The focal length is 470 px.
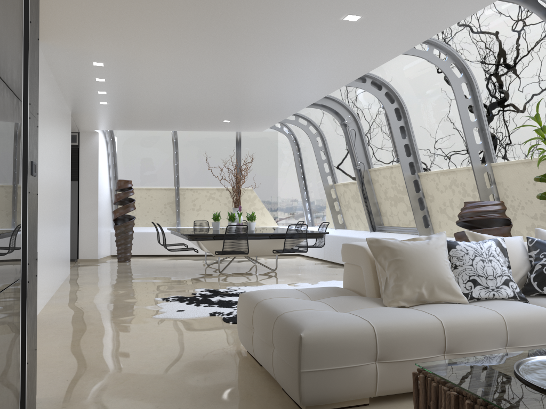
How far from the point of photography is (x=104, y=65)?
5785 millimetres

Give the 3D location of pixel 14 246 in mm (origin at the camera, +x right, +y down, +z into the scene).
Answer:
(-1062, 174, 1940)

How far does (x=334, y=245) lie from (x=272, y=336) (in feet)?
23.4

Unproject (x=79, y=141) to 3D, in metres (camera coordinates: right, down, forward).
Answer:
(-4.34, -1.42, 10.61)

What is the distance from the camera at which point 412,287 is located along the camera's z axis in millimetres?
3184

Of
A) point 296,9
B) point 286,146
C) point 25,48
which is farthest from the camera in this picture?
point 286,146

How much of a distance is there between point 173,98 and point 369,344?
579 cm

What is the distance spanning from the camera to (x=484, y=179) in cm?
609

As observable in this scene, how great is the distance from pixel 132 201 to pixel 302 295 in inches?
311

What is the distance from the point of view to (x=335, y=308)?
10.4 feet

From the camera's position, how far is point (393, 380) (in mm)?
2672

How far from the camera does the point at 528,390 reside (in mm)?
1810

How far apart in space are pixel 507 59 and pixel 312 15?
2.58 meters

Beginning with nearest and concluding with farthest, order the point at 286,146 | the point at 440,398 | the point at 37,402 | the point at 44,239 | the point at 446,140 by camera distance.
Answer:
the point at 440,398
the point at 37,402
the point at 44,239
the point at 446,140
the point at 286,146

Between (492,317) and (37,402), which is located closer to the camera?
(37,402)

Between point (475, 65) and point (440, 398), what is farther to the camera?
point (475, 65)

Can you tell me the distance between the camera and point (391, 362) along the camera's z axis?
267cm

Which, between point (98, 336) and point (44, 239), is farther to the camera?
point (44, 239)

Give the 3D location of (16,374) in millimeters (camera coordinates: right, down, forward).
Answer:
(-1087, 723, 2006)

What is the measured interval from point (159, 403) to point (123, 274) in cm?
600

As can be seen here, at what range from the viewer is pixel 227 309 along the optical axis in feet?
17.4

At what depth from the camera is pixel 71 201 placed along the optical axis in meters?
10.6

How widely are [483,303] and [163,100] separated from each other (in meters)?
5.91
